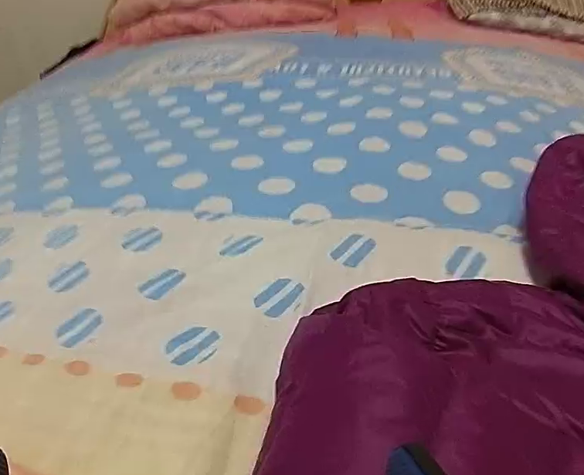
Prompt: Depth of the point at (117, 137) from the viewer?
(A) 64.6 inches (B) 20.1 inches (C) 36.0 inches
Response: (B)

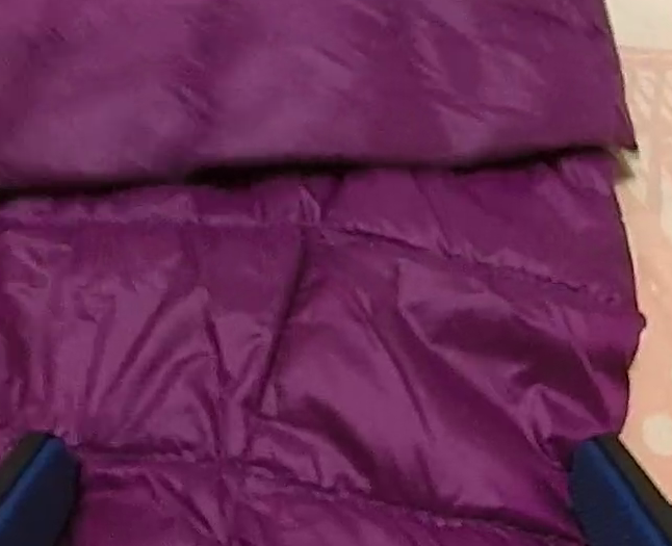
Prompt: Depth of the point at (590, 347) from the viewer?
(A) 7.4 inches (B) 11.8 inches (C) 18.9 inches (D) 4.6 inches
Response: (D)

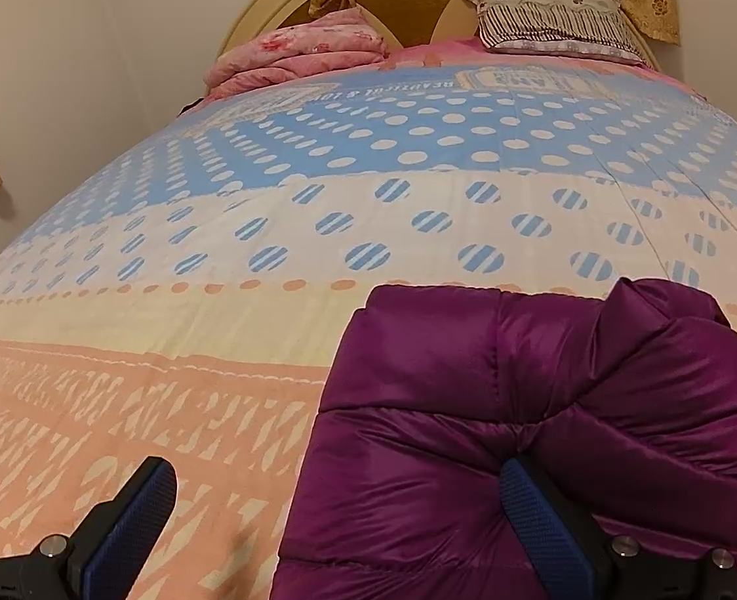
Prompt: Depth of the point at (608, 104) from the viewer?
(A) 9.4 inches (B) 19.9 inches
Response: (B)

